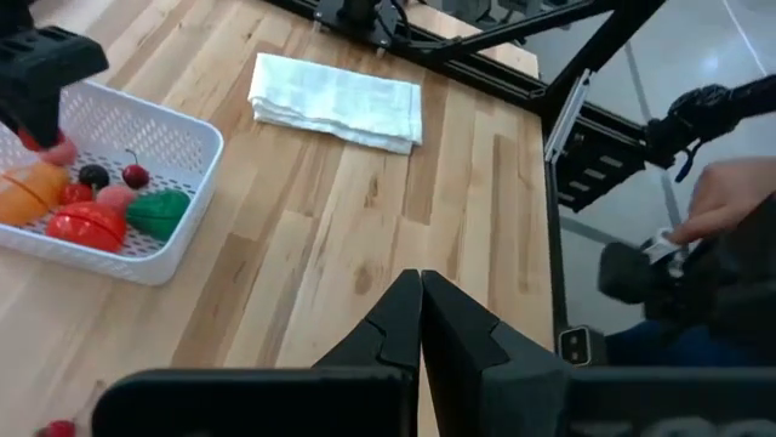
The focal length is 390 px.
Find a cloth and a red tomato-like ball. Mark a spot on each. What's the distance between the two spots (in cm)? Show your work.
Cloth: at (311, 96), depth ≈ 53.0 cm
Red tomato-like ball: at (87, 223), depth ≈ 32.2 cm
Offset across the image ≈ 22.3 cm
Depth offset = 53.0 - 32.2 = 20.8 cm
Straight-line distance = √(offset across the image² + depth offset²) = √(22.3² + 20.8²) = 30.5 cm
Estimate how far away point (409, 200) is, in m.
0.512
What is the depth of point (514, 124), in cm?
66.5
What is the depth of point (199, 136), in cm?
37.8
